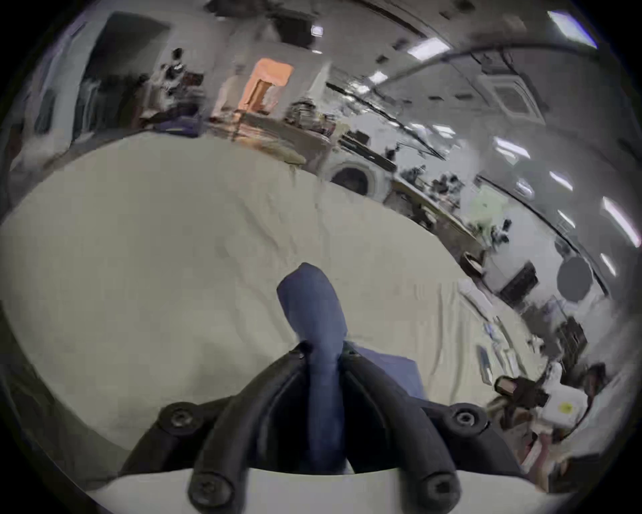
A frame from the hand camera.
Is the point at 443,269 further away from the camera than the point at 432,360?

Yep.

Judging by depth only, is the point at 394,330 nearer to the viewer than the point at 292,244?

Yep.

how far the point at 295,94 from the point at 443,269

~653.8cm.

